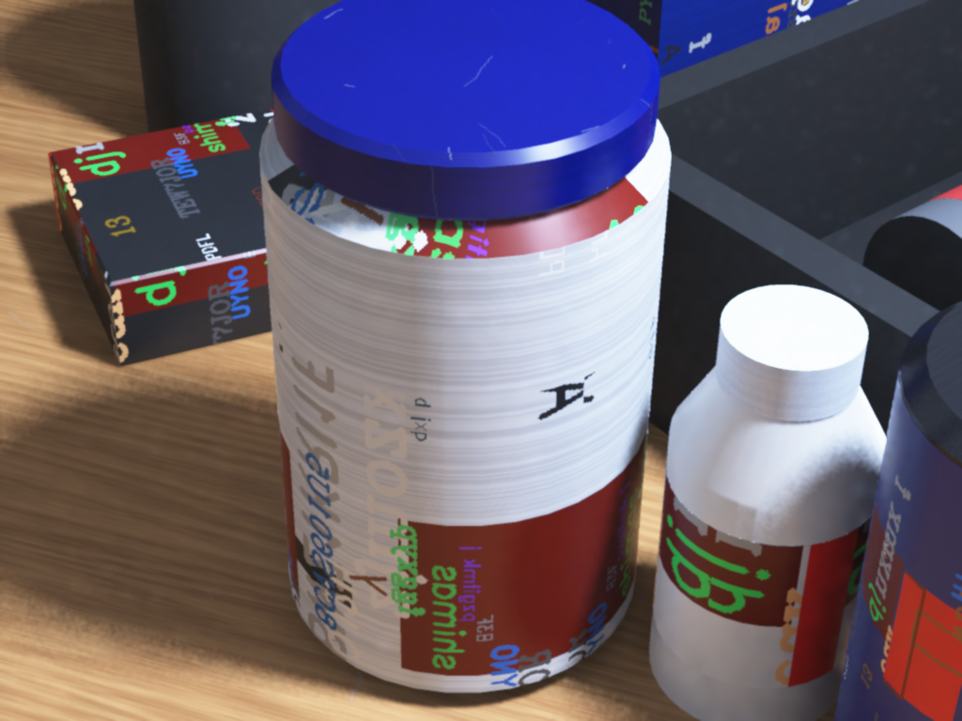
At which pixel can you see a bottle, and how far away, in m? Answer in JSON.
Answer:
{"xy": [767, 513], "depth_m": 0.375}

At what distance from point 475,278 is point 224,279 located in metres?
0.19

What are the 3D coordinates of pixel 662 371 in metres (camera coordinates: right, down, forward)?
(0.049, 0.003, 0.491)

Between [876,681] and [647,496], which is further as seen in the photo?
[647,496]

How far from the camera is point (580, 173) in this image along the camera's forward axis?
345mm

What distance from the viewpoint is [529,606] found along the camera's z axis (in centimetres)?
40.3

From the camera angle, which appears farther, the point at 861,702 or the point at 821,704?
the point at 821,704

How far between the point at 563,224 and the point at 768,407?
5.9 centimetres

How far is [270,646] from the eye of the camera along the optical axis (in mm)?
435

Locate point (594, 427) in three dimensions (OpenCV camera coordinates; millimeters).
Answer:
(24, 14, 382)

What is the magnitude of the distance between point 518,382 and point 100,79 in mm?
348

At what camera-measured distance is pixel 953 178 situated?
1.987 ft

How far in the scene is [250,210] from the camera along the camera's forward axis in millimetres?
536

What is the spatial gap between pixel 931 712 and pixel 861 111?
26.0 centimetres

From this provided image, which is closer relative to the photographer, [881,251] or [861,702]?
[861,702]

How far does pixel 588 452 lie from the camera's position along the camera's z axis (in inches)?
15.16

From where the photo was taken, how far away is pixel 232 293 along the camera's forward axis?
0.52 metres

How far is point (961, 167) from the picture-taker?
60.8 centimetres

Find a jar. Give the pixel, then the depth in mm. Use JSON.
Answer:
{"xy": [463, 329], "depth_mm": 354}
